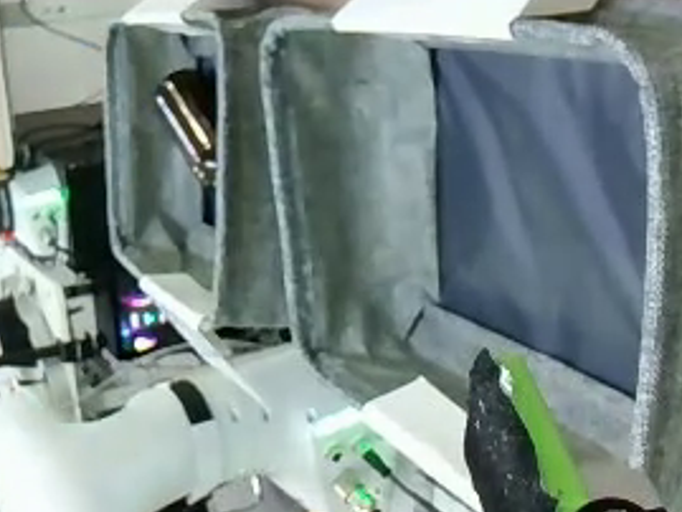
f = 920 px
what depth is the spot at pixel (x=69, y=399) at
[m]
Approx. 1.834 meters
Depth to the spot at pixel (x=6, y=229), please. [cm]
Approx. 191.2 centimeters
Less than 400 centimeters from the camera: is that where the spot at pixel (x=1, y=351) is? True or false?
True
